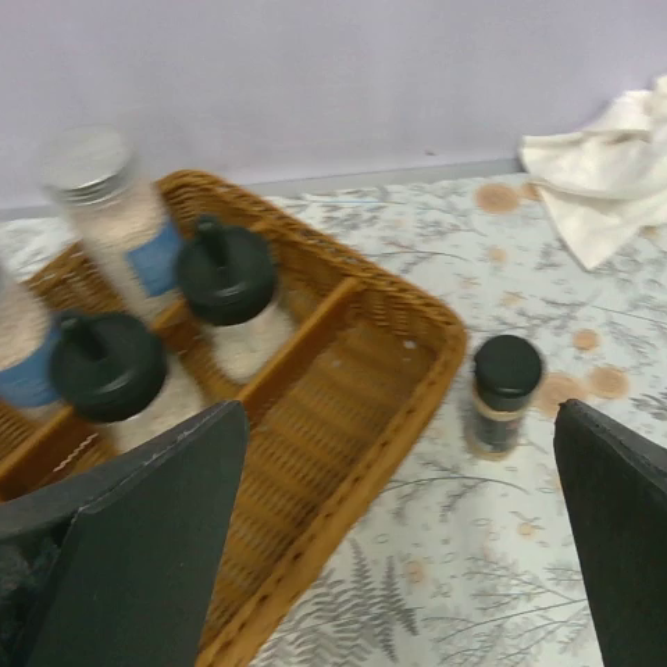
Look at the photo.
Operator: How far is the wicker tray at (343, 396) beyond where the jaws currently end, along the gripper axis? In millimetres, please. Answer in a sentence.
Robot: Looking down the gripper's axis, the fingertips are behind the wicker tray at (343, 396) by 169 millimetres.
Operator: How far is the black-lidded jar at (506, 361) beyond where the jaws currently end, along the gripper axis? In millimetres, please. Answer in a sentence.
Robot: Looking down the gripper's axis, the fingertips are behind the black-lidded jar at (506, 361) by 128 millimetres.
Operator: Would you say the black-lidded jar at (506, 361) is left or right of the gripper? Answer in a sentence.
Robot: The black-lidded jar at (506, 361) lies to the gripper's right.
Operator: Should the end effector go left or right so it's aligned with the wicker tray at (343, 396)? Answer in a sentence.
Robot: To reach the wicker tray at (343, 396), the hand has to go left.
